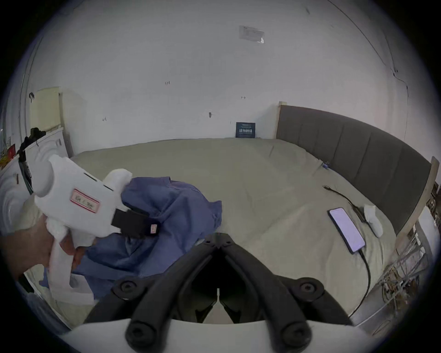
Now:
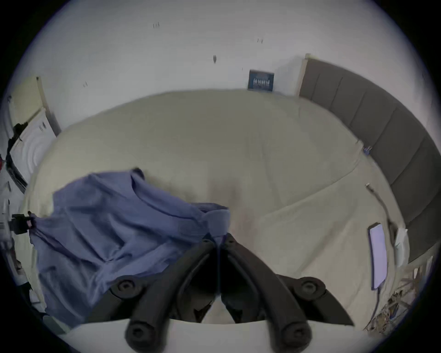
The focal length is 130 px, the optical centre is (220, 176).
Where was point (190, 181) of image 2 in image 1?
[200, 191]
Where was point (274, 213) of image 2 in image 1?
[247, 204]
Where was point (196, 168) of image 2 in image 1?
[202, 186]
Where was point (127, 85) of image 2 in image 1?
[140, 129]
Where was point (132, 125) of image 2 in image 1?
[153, 161]
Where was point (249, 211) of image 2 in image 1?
[232, 203]
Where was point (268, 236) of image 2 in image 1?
[243, 214]
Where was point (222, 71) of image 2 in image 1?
[216, 124]
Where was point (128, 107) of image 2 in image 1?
[143, 147]
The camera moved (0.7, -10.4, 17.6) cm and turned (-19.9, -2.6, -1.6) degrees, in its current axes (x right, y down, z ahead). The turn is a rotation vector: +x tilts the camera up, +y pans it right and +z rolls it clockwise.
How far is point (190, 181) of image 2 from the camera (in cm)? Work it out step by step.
Match in image 1: (200, 191)
Lens distortion: small
Without the rotation = (200, 191) rotated by (19.9, 2.6, 1.6) degrees = (206, 145)
Parallax in y = 145 - 181 = -36 px
Pixels from centre = 145 - 176 = -31 px
Depth = (focal length * move down - pixels from centre * move ahead) / parallax = (130 * (-10.4) - (-31) * 17.6) / (-36) = (-1352 - (-545.6)) / (-36) = -806.4 / (-36) = 22.4 cm
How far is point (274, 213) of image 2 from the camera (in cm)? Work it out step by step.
Match in image 1: (247, 204)
Lens distortion: too large to triangulate
Depth by eye: about 18.9 cm
